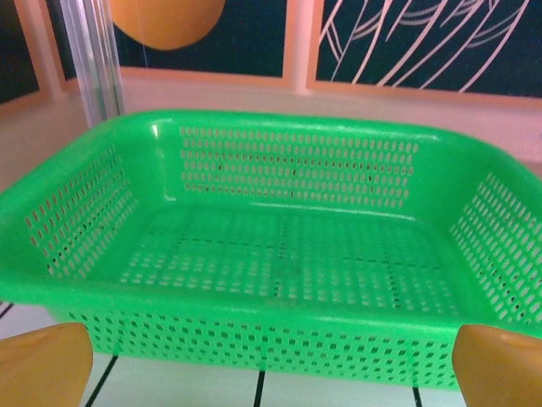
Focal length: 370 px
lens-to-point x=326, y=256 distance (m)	0.335
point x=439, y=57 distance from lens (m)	0.430
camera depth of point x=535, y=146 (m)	0.464
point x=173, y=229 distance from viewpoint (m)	0.359
